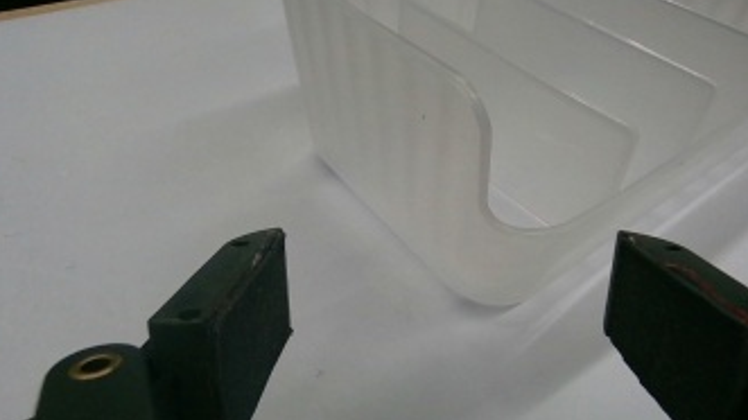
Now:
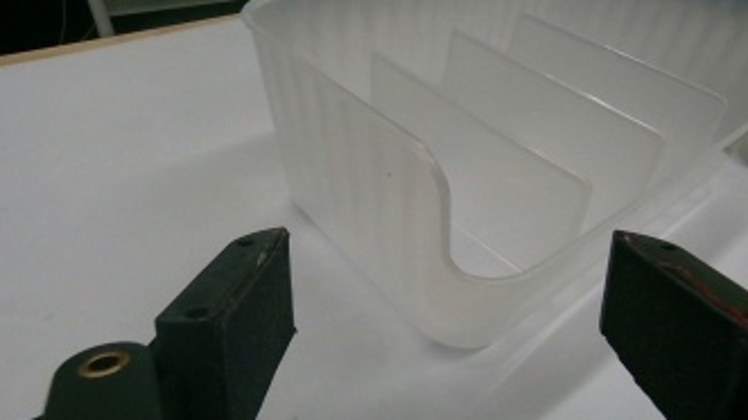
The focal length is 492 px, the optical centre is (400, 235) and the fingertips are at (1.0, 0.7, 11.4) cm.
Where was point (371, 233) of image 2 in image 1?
[400, 185]
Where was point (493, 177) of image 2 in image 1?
[530, 127]
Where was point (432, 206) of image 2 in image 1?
[471, 149]
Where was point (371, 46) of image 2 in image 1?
out of view
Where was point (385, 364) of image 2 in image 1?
[411, 323]
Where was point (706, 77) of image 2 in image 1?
out of view
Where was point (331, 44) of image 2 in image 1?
out of view
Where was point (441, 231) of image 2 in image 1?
[479, 176]
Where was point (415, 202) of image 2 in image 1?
[451, 146]
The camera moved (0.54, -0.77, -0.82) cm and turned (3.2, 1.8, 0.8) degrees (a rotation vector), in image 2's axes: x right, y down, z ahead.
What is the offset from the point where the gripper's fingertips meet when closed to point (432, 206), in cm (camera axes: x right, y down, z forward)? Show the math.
In image 1: (471, 149)
Lens distortion: small
With the camera's turn undone = (471, 149) rotated by (-3.2, -1.8, -0.8) degrees = (454, 176)
Parallax in y = 176 - 206 = -30 px
Pixels from centre = 176 - 235 = -59 px
Depth = (focal length × move down - pixels from centre × move ahead) / parallax = (492 × (-0.77) - (-59) × (-0.82)) / (-30) = (-378.84 - 48.38) / (-30) = -427.22 / (-30) = 14.2 cm
Right of the camera = (x - centre x) × depth / focal length = (432 - 400) × 14.2 / 492 = 0.9 cm
Down from the camera = (y - centre y) × depth / focal length = (206 - 235) × 14.2 / 492 = -0.8 cm
Offset = (right, down, depth) - fingertips = (0.9, -0.8, 14.2) - (1.0, 0.7, 11.4) = (-0.1, -1.5, 2.8) cm
Between the fingers? no
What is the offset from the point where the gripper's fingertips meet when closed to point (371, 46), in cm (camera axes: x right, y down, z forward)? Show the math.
In image 1: out of view, so can't triangulate
Depth ≈ 23.9 cm
Right of the camera = (x - centre x) × depth / focal length = (371 - 400) × 23.9 / 492 = -1.4 cm
Down from the camera = (y - centre y) × depth / focal length = (46 - 235) × 23.9 / 492 = -9.2 cm
Offset = (right, down, depth) - fingertips = (-1.4, -9.2, 23.9) - (1.0, 0.7, 11.4) = (-2.4, -9.9, 12.5) cm
Between the fingers? no
